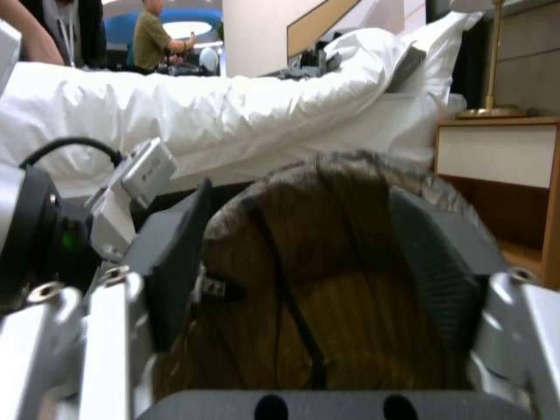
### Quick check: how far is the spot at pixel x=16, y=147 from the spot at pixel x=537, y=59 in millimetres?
1545

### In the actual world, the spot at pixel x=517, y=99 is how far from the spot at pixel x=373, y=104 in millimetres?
604

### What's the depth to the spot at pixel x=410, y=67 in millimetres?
1112

